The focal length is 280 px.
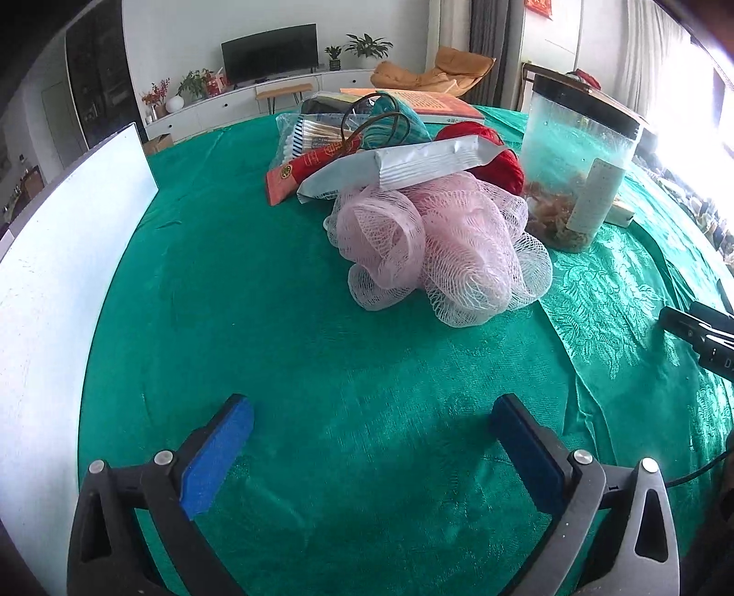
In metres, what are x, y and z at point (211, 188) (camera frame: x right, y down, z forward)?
(-0.163, -0.129, 0.234)

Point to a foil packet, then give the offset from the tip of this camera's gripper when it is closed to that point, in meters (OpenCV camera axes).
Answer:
[404,168], offset (0.014, -0.095, -0.026)

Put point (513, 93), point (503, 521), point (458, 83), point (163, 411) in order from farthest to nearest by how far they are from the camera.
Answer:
point (513, 93) → point (458, 83) → point (163, 411) → point (503, 521)

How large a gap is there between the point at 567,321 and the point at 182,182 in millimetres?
395

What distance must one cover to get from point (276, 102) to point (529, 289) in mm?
2791

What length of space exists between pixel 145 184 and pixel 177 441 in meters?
0.296

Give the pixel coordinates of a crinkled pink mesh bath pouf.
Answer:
(441, 248)

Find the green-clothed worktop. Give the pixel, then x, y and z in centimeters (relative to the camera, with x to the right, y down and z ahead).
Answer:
(285, 284), at (-4.8, -1.7, 15.3)

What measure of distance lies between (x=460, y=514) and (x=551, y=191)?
0.644ft

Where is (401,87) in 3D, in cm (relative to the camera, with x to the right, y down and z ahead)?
(20.4, -150.9, 141.9)

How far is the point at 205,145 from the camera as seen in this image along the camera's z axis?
1.091 ft

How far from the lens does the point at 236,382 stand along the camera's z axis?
119mm

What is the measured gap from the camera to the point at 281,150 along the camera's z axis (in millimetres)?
223

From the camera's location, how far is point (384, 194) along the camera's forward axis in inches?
4.14

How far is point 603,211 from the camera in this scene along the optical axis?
0.450ft

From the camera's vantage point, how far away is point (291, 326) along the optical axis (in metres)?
0.137

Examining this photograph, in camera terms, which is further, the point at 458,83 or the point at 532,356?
the point at 458,83

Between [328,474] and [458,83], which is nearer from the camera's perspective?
[328,474]

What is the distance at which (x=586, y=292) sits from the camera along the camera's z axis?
0.149 meters

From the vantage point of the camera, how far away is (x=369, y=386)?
11.9cm
